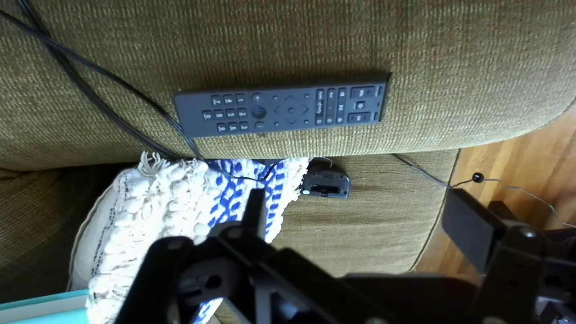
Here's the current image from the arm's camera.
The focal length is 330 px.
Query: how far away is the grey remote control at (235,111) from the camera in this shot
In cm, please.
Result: I'd estimate 26.9 cm.
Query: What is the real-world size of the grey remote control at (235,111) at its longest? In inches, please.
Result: Around 6.7 in, longest side.
